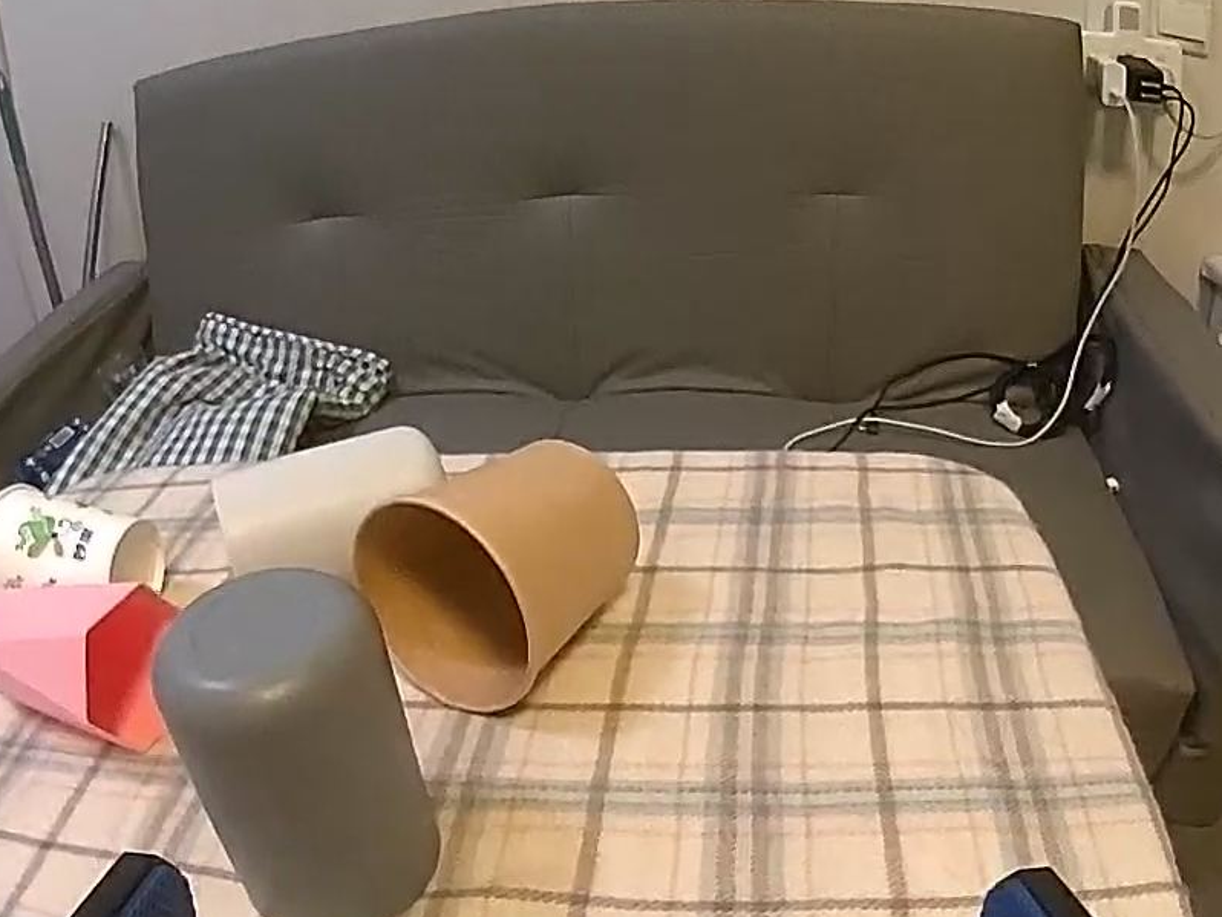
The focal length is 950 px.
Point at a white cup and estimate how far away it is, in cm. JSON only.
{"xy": [34, 536], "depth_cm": 39.0}
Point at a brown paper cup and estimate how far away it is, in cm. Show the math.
Location: (561, 550)
Opposite edges: (461, 474), (549, 659)
Apparent span = √((549 − 461)² + (659 − 474)²) = 205 px
Actual span ≈ 7.4 cm
Distance from the camera = focal length × actual span ÷ apparent span = 950 × 7.4 ÷ 205 = 34.3 cm
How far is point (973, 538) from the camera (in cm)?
43.3
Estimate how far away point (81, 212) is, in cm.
118.7
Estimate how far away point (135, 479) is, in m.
0.552
